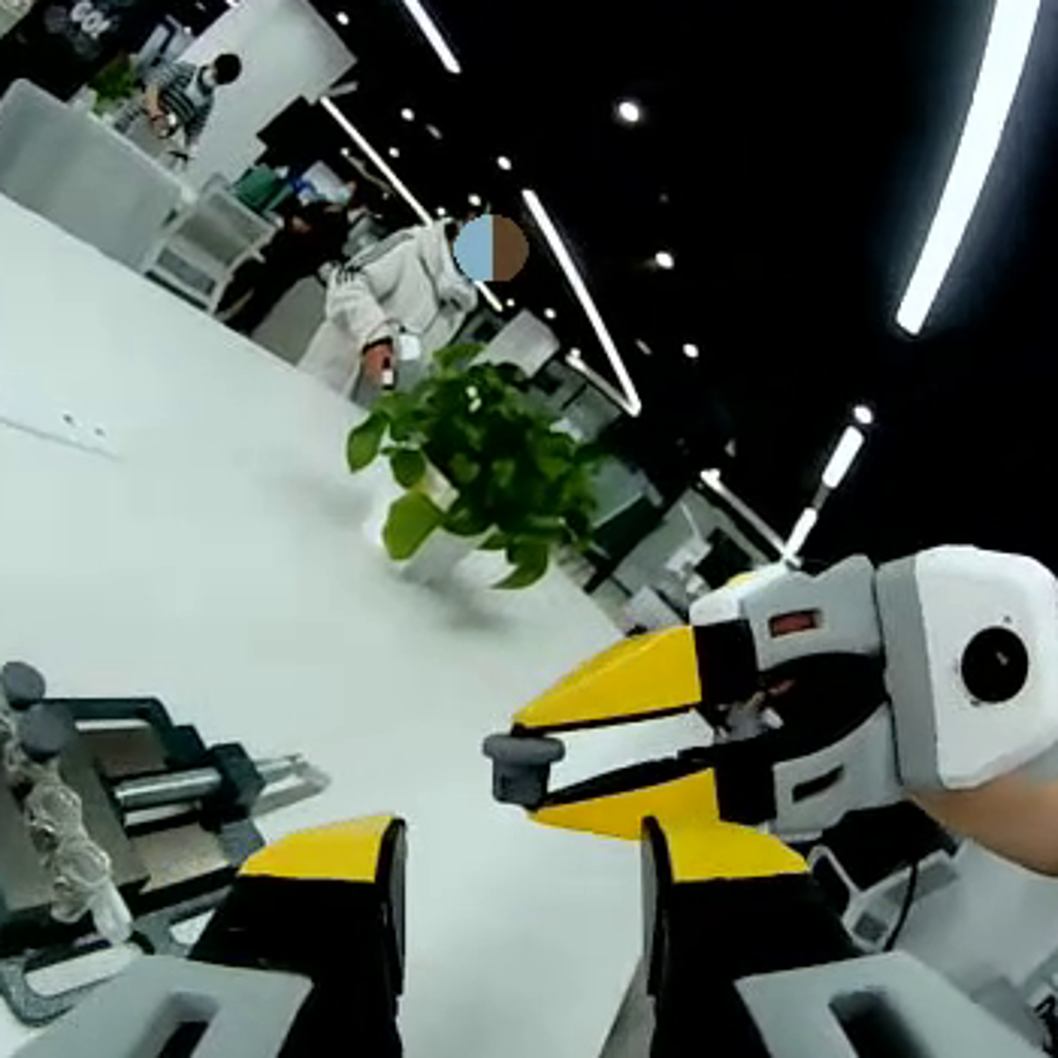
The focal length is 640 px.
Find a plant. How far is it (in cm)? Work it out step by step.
Location: (467, 424)
Endpoints: (399, 557), (540, 411)
Span in pixels = sqrt((540 - 399)^2 + (557 - 411)^2) = 203 px
Physical span: about 24.9 cm
Depth = focal length * physical span / span in pixels = 640 * 24.9 / 203 = 78.5 cm
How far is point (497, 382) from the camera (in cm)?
78.3
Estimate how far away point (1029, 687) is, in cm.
13.4
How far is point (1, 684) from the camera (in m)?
0.163
